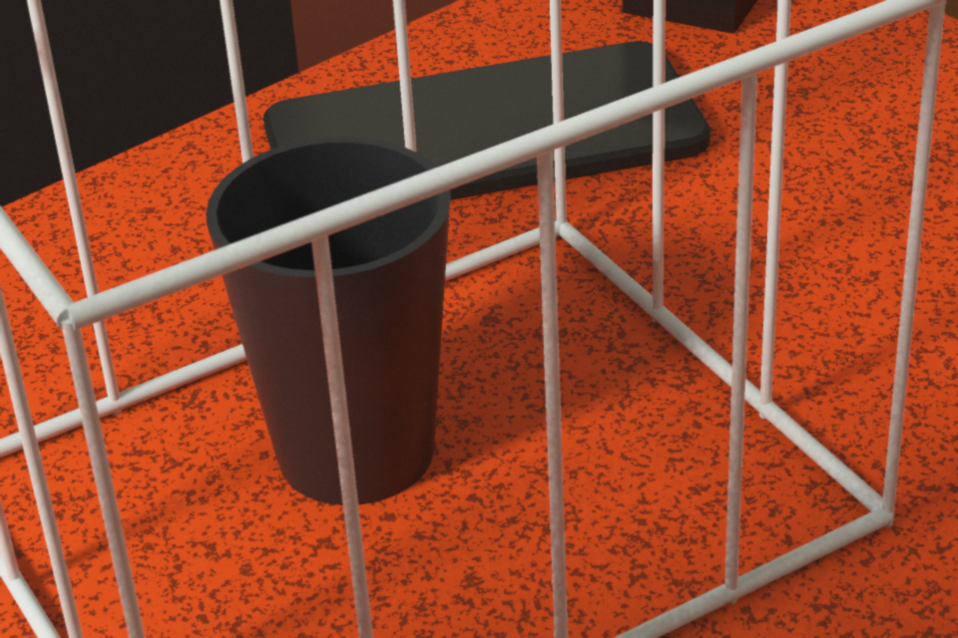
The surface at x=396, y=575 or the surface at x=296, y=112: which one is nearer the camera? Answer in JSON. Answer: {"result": "surface at x=396, y=575"}
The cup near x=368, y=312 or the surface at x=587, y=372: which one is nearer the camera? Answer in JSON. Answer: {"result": "cup near x=368, y=312"}
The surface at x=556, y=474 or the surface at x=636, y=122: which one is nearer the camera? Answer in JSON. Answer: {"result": "surface at x=556, y=474"}
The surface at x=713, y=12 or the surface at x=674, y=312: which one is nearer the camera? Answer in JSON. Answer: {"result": "surface at x=674, y=312"}
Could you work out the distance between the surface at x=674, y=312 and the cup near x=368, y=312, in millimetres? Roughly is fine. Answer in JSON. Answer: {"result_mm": 151}
